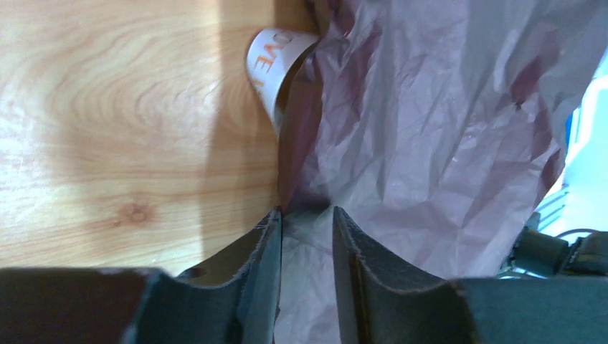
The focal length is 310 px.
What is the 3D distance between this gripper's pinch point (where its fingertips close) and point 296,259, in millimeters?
31

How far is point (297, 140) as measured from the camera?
0.150 meters

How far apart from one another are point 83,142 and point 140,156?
22 millimetres

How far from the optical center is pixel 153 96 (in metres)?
0.136

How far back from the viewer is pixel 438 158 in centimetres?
19.0

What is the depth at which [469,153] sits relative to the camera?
20.1cm

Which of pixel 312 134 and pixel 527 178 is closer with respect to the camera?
pixel 312 134

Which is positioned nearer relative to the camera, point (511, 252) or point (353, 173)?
point (353, 173)

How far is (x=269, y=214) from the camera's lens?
0.422 ft

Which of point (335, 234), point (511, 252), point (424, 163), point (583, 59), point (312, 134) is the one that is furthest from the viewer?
point (511, 252)

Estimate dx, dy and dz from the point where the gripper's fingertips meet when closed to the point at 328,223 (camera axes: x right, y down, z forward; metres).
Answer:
(0.011, 0.008, 0.013)

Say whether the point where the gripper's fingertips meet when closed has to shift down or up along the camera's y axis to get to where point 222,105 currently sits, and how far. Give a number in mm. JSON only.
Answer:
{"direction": "up", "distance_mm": 53}

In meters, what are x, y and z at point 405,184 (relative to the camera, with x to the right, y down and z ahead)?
(0.056, 0.006, 0.182)

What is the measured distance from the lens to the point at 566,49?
0.659 feet

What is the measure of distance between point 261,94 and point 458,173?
0.135 metres

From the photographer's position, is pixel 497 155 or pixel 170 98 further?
pixel 497 155

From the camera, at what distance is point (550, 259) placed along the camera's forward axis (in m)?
0.424

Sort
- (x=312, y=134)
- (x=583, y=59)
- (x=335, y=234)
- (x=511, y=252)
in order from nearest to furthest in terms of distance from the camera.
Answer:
1. (x=335, y=234)
2. (x=312, y=134)
3. (x=583, y=59)
4. (x=511, y=252)

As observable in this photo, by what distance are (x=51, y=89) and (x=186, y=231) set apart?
83 mm

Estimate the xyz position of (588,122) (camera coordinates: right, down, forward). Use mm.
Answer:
(453, -85, 498)

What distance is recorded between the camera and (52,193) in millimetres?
122

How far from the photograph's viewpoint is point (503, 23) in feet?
0.602

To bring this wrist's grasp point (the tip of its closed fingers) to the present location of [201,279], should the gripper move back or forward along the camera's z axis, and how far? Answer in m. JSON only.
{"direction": "back", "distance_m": 0.084}

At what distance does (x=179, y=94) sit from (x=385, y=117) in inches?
4.04

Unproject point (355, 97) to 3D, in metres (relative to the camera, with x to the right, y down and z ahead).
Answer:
(0.022, -0.038, 0.150)

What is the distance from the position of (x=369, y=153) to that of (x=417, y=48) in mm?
62

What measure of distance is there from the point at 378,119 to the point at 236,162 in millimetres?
79
